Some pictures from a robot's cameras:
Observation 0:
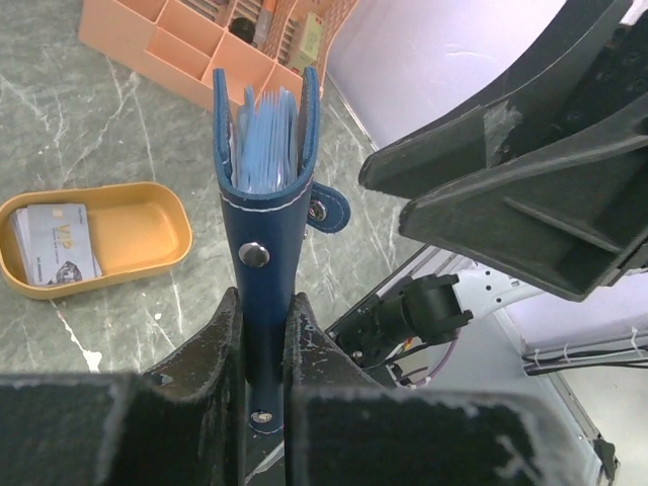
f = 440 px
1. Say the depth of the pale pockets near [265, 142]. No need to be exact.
10 cm.
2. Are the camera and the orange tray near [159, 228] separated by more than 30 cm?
Yep.
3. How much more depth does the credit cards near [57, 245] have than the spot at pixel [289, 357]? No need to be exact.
33 cm.
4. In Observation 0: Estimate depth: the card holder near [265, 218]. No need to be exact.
9 cm.
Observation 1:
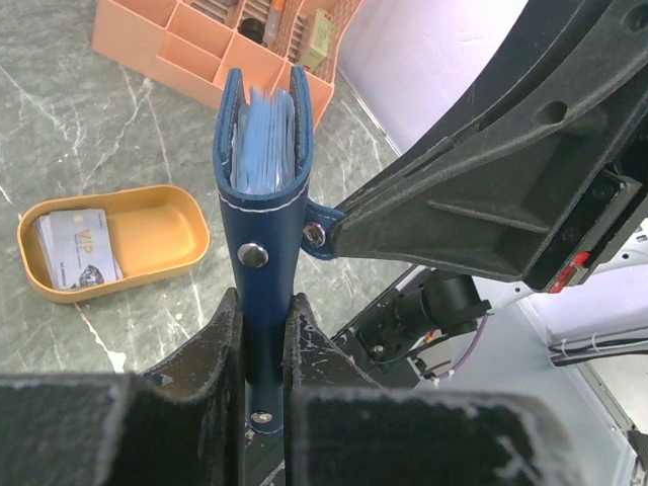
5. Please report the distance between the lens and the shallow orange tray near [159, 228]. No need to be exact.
51 cm.
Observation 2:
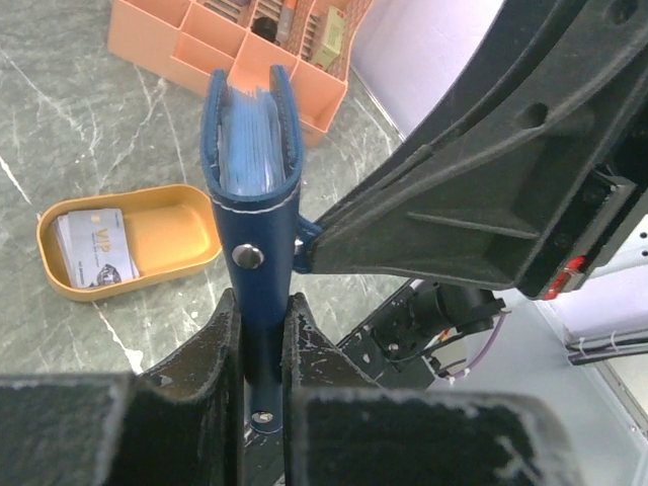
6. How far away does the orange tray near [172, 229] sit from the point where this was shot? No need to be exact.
52 cm.
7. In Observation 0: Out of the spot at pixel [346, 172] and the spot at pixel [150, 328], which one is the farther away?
The spot at pixel [346, 172].
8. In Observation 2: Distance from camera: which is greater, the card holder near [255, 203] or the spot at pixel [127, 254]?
The spot at pixel [127, 254].
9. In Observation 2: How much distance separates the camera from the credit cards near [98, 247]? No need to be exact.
44 cm.
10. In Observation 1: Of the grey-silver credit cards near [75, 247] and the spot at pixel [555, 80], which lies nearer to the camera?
The spot at pixel [555, 80].
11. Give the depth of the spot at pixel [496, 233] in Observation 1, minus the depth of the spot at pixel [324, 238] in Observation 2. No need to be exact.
3 cm.
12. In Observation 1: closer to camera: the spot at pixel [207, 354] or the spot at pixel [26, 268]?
The spot at pixel [207, 354].
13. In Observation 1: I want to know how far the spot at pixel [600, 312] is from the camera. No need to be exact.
79 cm.
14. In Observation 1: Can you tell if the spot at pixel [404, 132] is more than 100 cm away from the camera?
Nope.
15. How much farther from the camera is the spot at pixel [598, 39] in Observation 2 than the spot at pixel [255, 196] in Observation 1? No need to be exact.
4 cm.
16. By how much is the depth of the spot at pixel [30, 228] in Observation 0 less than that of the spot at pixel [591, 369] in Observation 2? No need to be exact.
43 cm.
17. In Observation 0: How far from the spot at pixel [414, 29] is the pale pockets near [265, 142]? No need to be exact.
75 cm.
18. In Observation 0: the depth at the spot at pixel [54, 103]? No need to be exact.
50 cm.
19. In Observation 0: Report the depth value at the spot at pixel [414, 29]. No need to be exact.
75 cm.
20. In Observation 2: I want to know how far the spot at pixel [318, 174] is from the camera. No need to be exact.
68 cm.
